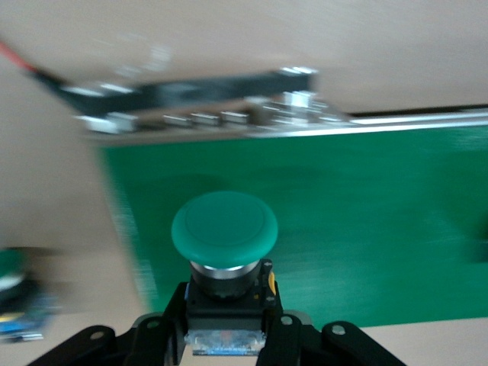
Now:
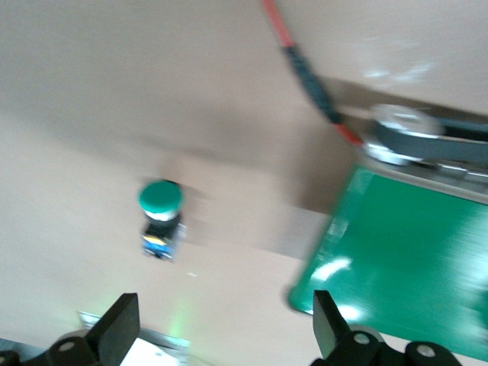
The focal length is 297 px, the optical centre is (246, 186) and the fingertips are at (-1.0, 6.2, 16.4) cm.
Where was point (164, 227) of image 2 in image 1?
[4, 301]
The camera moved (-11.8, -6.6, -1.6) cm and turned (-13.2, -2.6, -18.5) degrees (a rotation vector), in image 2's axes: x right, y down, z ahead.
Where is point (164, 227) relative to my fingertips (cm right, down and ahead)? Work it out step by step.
Match in image 1: (4, 301)
Lens distortion: small
With the camera's turn undone = (4, 301) rotated by (13.2, 2.6, 18.5) degrees = (21, 153)
Disparity in x = 21 - 164 = -143 px
Pixels from centre = 21 - 246 = -225 px
Depth = (focal length * move right - pixels from centre * move ahead) / disparity = (297 * (-11.8) - (-225) * (-1.6)) / (-143) = (-3504.6 - 360) / (-143) = -3864.6 / (-143) = 27.0 cm
Right of the camera = (x - centre x) * depth / focal length = (164 - 246) * 27.0 / 297 = -7.5 cm
Down from the camera = (y - centre y) * depth / focal length = (227 - 186) * 27.0 / 297 = 3.7 cm
Offset = (right, down, depth) - fingertips = (-7.5, 3.7, 27.0) - (-1.0, 6.2, 16.4) = (-6.5, -2.5, 10.6) cm
Would closing now pinch that exact spot? no
